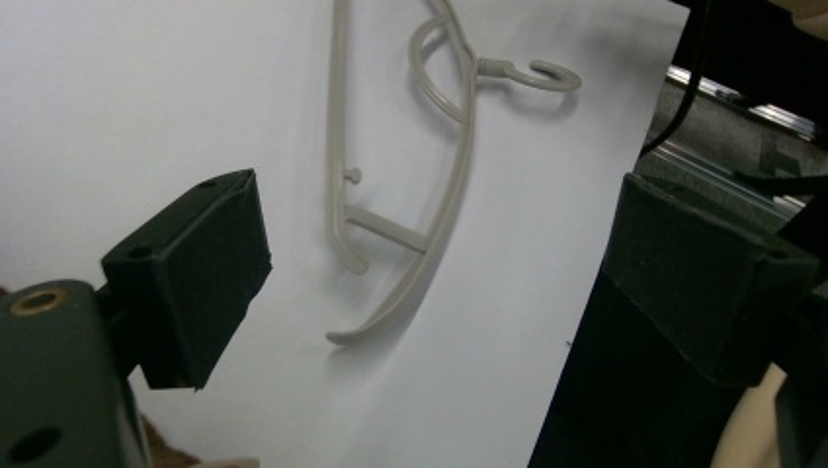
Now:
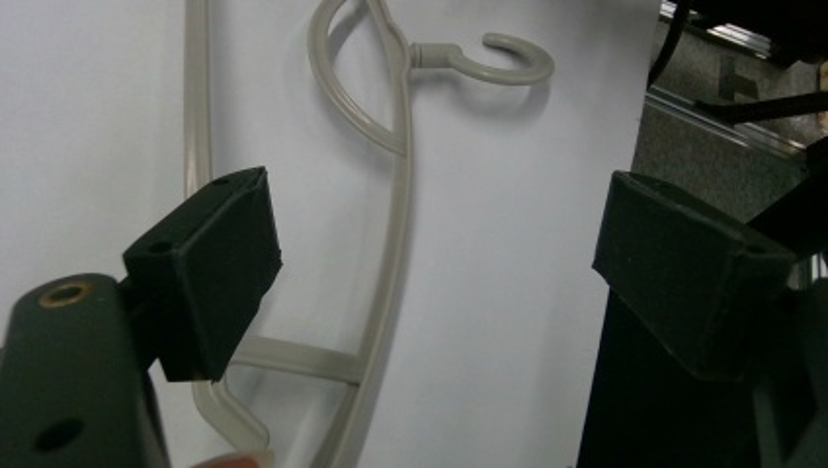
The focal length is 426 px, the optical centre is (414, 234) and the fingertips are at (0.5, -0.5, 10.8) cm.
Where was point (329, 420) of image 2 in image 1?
[401, 275]
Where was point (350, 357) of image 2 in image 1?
[421, 236]
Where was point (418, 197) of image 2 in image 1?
[475, 156]
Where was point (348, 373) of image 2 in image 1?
[419, 244]
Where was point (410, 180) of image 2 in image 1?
[470, 143]
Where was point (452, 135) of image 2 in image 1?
[502, 121]
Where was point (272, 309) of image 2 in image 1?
[372, 202]
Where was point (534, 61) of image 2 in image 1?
[565, 78]
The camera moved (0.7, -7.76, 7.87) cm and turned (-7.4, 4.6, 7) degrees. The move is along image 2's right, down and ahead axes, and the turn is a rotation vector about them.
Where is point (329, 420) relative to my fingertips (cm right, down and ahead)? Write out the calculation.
Same point in image 1: (401, 275)
Lens distortion: small
Corrected for the turn = (401, 275) rotated by (7.4, -4.6, -7) degrees = (369, 223)
Shift in y = 223 - 420 = -197 px
Pixels from centre = 223 - 234 = -11 px
Depth = (focal length × move down - pixels from centre × move ahead) / shift = (426 × (-7.76) - (-11) × 7.87) / (-197) = (-3305.76 - (-86.57)) / (-197) = -3219.19 / (-197) = 16.3 cm
Right of the camera = (x - centre x) × depth / focal length = (329 - 414) × 16.3 / 426 = -3.3 cm
Down from the camera = (y - centre y) × depth / focal length = (420 - 234) × 16.3 / 426 = 7.1 cm
Offset = (right, down, depth) - fingertips = (-3.3, 7.1, 16.3) - (0.5, -0.5, 10.8) = (-3.8, 7.6, 5.5) cm
Would closing now pinch that exact spot? no
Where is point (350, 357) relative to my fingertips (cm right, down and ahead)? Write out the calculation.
Same point in image 1: (421, 236)
Lens distortion: small
Corrected for the turn = (421, 236) rotated by (7.4, -4.6, -7) degrees = (384, 182)
Shift in y = 182 - 357 = -175 px
Pixels from centre = 182 - 234 = -52 px
Depth = (focal length × move down - pixels from centre × move ahead) / shift = (426 × (-7.76) - (-52) × 7.87) / (-175) = (-3305.76 - (-409.24)) / (-175) = -2896.52 / (-175) = 16.6 cm
Right of the camera = (x - centre x) × depth / focal length = (350 - 414) × 16.6 / 426 = -2.5 cm
Down from the camera = (y - centre y) × depth / focal length = (357 - 234) × 16.6 / 426 = 4.8 cm
Offset = (right, down, depth) - fingertips = (-2.5, 4.8, 16.6) - (0.5, -0.5, 10.8) = (-3.0, 5.3, 5.8) cm
Would closing now pinch that exact spot? no
